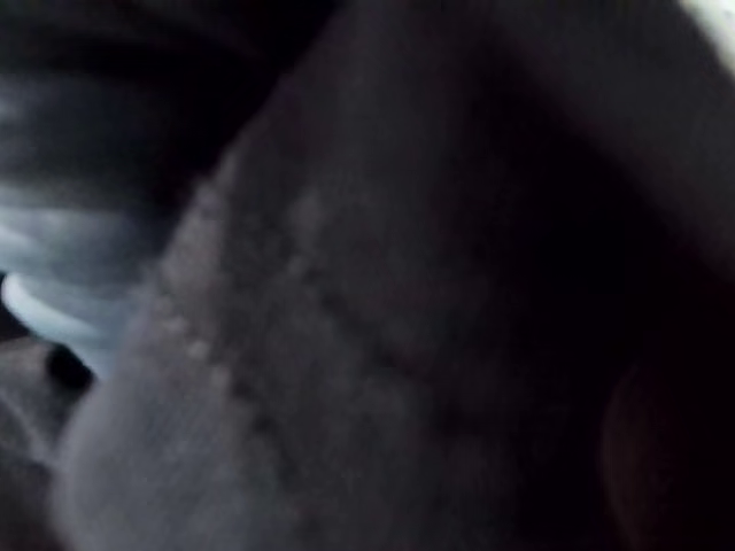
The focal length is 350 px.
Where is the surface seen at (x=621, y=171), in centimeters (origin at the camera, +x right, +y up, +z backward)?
(4.8, 2.1, -6.3)

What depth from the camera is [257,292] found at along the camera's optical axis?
0.190 feet

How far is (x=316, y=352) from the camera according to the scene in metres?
0.056

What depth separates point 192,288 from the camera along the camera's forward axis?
5.9cm

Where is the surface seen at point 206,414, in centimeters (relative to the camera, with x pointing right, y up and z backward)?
(-2.4, -2.0, -5.6)

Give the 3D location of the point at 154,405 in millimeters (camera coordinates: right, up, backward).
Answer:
(-34, -20, -58)

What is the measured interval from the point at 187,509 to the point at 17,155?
59 millimetres

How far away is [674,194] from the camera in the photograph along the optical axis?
0.080m

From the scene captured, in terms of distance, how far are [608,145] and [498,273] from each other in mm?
26

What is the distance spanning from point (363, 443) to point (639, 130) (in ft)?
0.210

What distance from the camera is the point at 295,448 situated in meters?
0.052

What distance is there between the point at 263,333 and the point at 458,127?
0.045 meters

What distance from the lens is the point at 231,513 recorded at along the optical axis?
0.150 feet

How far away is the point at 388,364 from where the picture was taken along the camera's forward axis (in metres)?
0.055

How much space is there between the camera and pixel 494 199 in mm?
57

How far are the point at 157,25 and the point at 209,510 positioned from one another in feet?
0.215

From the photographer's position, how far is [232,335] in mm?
57
